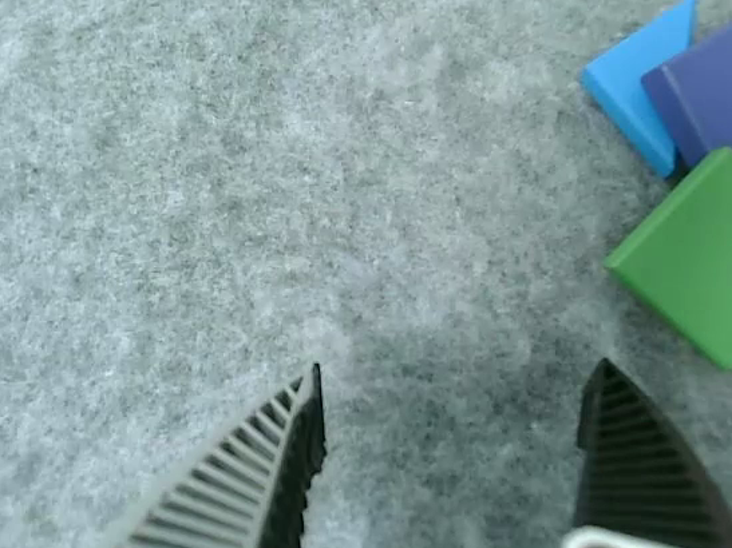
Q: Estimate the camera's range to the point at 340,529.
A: 12.4 centimetres.
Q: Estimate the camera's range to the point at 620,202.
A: 13.5 centimetres.
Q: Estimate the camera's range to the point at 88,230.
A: 15.7 centimetres.
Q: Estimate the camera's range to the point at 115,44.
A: 17.3 centimetres.
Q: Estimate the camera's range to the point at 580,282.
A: 13.1 centimetres.
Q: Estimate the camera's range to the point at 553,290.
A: 13.1 centimetres.
